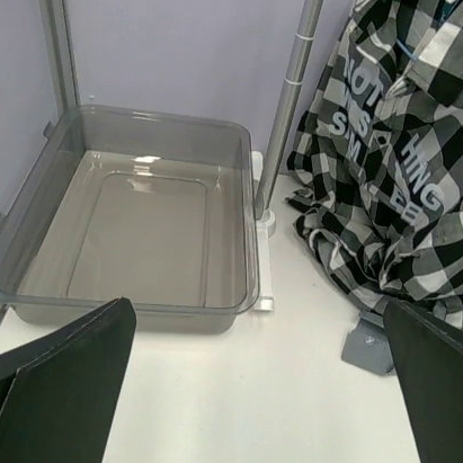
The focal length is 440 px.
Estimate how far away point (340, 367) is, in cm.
56.3
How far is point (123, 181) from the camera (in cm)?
75.1
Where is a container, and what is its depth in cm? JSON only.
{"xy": [133, 205], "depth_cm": 71.5}
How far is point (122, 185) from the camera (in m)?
0.74
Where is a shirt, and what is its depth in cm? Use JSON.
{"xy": [420, 154], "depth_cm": 52.6}
